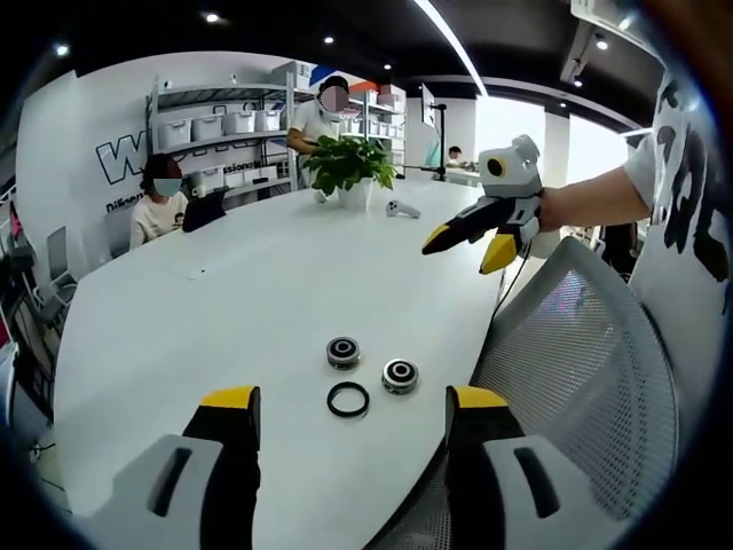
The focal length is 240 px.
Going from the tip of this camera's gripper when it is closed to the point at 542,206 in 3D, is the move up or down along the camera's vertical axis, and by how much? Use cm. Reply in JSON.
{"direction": "up", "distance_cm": 15.2}

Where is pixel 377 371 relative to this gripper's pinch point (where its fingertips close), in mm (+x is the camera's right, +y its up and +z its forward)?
(13, -55, 167)

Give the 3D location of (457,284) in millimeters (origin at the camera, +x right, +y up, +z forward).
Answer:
(185, -11, 456)

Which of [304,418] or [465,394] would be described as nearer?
[465,394]

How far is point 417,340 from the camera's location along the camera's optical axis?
330mm

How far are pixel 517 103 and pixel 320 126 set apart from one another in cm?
457.0

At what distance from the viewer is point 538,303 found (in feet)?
0.911

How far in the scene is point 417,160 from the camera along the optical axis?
4.518m

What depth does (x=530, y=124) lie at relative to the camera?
3.199 m

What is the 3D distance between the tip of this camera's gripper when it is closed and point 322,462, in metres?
0.140

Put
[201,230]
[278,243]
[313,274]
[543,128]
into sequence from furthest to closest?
[543,128]
[201,230]
[278,243]
[313,274]

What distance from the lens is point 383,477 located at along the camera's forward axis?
0.549 feet

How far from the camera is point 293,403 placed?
239mm

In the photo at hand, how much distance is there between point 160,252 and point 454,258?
96.6cm

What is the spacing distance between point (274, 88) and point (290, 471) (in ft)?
9.254

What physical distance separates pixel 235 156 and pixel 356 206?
7.373 feet

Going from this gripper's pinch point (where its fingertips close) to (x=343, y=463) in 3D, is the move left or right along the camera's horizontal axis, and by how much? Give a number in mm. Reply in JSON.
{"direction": "left", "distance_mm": 24}

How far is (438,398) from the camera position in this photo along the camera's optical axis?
246mm

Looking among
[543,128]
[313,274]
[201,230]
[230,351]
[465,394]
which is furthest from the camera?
[543,128]

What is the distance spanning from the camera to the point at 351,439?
0.204 meters

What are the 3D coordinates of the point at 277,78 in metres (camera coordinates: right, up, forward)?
(-0.937, 2.175, 1.826)

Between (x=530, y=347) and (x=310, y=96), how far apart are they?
3201mm

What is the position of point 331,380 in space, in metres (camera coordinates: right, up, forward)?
(-0.039, -0.121, 0.270)

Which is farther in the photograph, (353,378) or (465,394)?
(353,378)

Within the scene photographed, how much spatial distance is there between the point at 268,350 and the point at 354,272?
0.247 m

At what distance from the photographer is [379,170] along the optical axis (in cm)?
86.8

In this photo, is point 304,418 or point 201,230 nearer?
point 304,418
